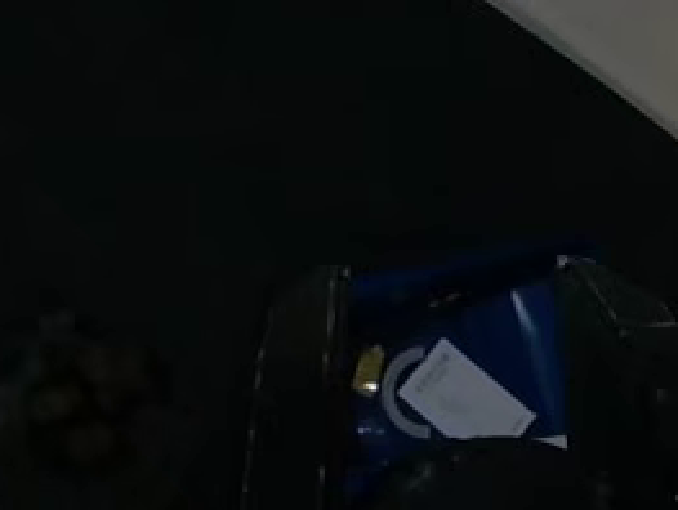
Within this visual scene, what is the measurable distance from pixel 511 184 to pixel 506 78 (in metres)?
0.081

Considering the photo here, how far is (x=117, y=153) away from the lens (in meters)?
0.760

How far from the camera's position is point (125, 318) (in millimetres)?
735

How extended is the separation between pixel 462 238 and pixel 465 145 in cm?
6.9

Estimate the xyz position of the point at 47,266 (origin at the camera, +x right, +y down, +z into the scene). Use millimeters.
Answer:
(-202, 7, 745)

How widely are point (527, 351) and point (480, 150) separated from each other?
0.147 m

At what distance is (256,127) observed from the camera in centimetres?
76.2

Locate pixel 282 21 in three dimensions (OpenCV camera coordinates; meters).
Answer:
(-0.042, -0.175, 0.779)

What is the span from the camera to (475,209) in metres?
0.746

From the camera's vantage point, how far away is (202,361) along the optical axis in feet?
2.389

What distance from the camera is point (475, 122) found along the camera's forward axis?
0.759 meters

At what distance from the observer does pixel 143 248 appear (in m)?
0.745

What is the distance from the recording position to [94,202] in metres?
0.753

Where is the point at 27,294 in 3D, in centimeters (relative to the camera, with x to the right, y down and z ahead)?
(-21.4, 2.6, 74.1)

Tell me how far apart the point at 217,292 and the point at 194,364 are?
51mm

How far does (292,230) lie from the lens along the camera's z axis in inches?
29.36
